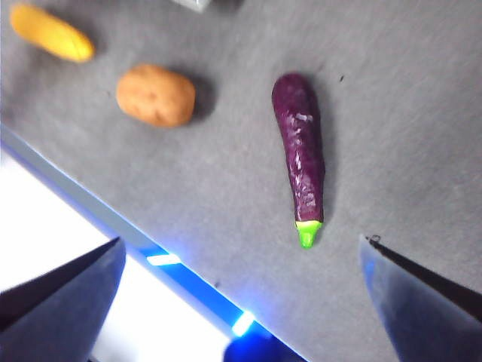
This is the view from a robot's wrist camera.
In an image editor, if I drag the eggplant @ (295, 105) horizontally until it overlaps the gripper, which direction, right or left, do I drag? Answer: left
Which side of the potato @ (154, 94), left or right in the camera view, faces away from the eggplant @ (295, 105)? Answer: left
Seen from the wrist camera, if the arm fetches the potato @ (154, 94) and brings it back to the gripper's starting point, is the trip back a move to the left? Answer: no
